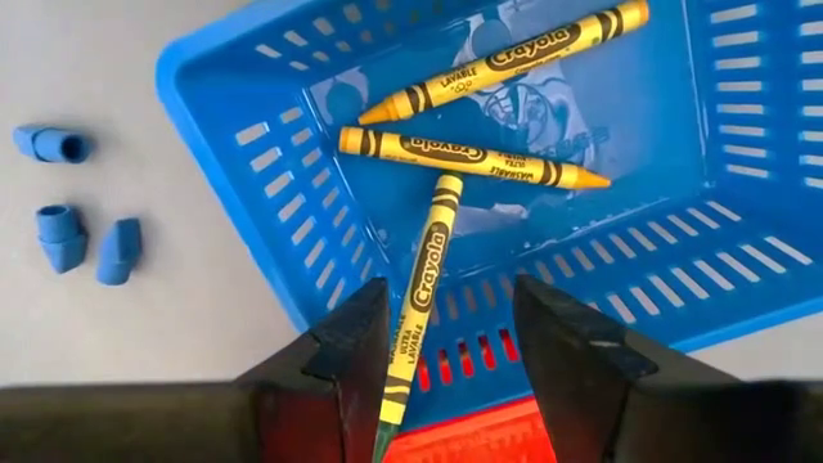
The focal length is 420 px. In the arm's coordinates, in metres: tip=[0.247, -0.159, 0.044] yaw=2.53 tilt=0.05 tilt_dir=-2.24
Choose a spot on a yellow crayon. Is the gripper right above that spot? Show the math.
Yellow crayon: pixel (425, 290)
Where the gripper would land: (444, 273)
Error right in the picture ≈ -0.006 m
Error up in the picture ≈ -0.004 m
Picture right, in the arm's axes = (cos(yaw), sin(yaw)) = (cos(2.53), sin(2.53)) = (-0.819, 0.574)
Picture up, in the arm's axes = (-sin(yaw), cos(yaw)) = (-0.574, -0.819)
Move = error right × picture right + error up × picture up = -0.006 × (-0.819, 0.574) + (-0.004) × (-0.574, -0.819) = (0.007, 0.000) m
Goal = tip + move = (0.247, -0.159) + (0.007, 0.000) = (0.254, -0.159) m
Length of the move = √(0.007² + 0.000²) = 0.007 m
Lined up (within 0.02 m)? 0.007 < 0.02, so yes
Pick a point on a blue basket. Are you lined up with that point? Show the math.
Blue basket: pixel (720, 193)
Where the gripper would land: (444, 273)
Error right in the picture ≈ 0.099 m
Error up in the picture ≈ 0.018 m
Picture right, in the arm's axes = (cos(yaw), sin(yaw)) = (cos(2.53), sin(2.53)) = (-0.819, 0.574)
Picture up, in the arm's axes = (-sin(yaw), cos(yaw)) = (-0.574, -0.819)
Move = error right × picture right + error up × picture up = 0.099 × (-0.819, 0.574) + 0.018 × (-0.574, -0.819) = (-0.091, 0.042) m
Goal = tip + move = (0.247, -0.159) + (-0.091, 0.042) = (0.156, -0.117) m
Length of the move = √((-0.091)² + 0.042²) = 0.100 m
Lined up (within 0.02 m)? 0.100 ≥ 0.02, so no
